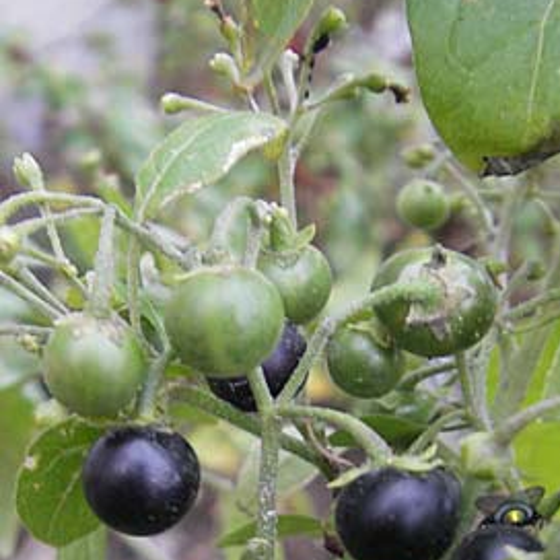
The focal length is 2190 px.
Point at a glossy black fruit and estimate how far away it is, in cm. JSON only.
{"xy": [398, 519], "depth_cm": 14.6}
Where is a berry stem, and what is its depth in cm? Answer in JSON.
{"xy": [342, 423], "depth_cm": 15.0}
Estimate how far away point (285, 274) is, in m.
0.158
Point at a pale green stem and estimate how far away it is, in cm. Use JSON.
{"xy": [243, 421], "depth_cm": 16.1}
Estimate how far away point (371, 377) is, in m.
0.162
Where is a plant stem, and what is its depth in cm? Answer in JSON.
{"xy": [552, 281], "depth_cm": 18.7}
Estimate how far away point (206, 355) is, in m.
0.144
